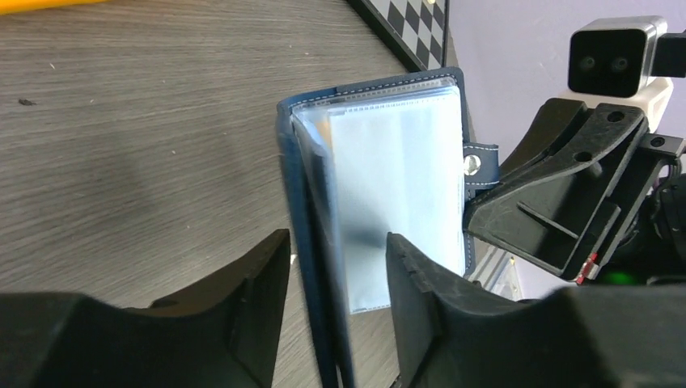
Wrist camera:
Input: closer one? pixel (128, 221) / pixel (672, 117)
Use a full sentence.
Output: Depth-wise, of pixel (128, 221) and pixel (672, 117), the nearer is pixel (128, 221).
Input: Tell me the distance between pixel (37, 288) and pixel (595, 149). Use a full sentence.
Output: The 3D distance between pixel (37, 288) and pixel (595, 149) comes to 11.8 inches.
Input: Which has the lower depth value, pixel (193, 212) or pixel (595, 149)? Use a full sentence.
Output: Of pixel (193, 212) and pixel (595, 149), the camera is closer to pixel (595, 149).
